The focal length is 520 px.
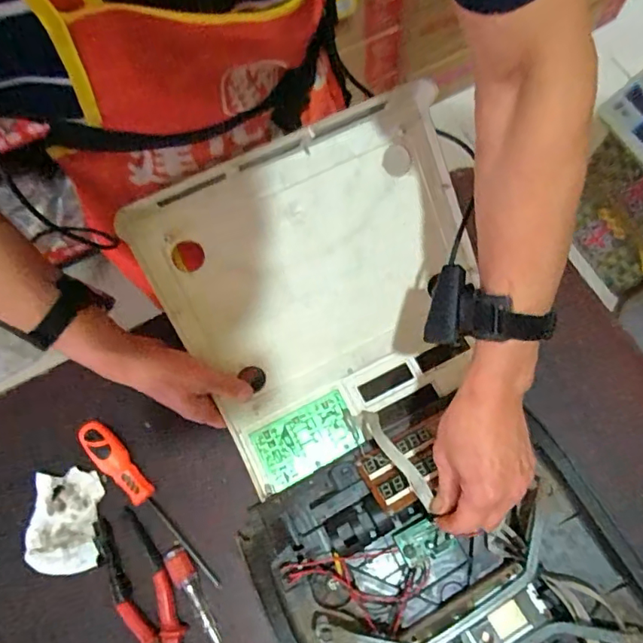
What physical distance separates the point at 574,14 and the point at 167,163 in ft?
1.113

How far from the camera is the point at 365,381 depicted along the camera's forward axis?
600 millimetres

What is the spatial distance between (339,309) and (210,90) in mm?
265

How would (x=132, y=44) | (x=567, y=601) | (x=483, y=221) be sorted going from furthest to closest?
(x=567, y=601) > (x=483, y=221) > (x=132, y=44)

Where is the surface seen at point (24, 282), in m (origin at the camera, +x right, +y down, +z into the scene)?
(-0.260, -0.034, 0.452)

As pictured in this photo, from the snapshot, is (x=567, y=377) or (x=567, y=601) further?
(x=567, y=377)

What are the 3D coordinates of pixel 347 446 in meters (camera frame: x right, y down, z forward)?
(0.028, 0.136, 0.563)

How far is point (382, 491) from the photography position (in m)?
0.497

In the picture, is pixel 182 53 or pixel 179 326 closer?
pixel 182 53

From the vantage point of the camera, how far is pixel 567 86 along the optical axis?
32.9 centimetres

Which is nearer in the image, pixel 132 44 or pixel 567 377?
pixel 132 44

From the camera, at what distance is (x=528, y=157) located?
357 millimetres

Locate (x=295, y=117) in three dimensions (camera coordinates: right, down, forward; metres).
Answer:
(-0.025, -0.197, 0.495)

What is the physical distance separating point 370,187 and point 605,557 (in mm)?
428

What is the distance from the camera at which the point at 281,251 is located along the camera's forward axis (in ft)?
1.776

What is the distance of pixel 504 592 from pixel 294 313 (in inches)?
13.18

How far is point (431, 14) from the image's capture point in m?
1.178

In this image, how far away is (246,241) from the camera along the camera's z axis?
0.529 meters

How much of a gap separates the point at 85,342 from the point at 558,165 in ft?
1.354

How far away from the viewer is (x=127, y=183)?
0.486 meters

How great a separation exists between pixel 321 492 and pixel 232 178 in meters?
0.331

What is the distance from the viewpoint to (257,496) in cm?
54.7

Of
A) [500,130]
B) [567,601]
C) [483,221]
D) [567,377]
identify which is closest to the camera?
[500,130]
